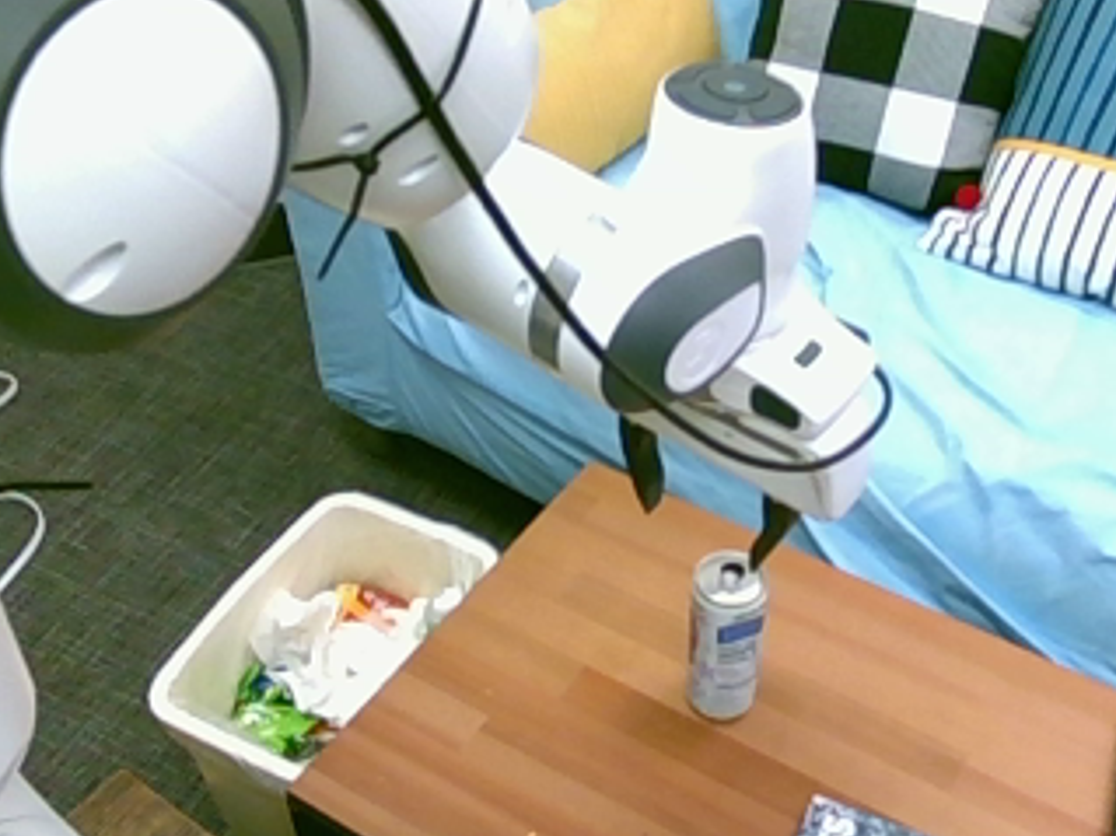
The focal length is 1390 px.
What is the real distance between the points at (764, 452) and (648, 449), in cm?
10.9
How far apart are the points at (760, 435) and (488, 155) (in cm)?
37.5
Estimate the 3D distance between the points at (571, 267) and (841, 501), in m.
0.24
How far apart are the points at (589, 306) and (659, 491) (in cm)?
31.4
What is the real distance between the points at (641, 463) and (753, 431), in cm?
12.6
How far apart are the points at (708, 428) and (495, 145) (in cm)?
39.0
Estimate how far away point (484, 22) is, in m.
0.44
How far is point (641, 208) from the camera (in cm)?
65.0
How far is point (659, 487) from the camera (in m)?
0.94
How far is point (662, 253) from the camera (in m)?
0.64
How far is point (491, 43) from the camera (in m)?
0.44
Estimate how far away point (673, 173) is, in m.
0.65
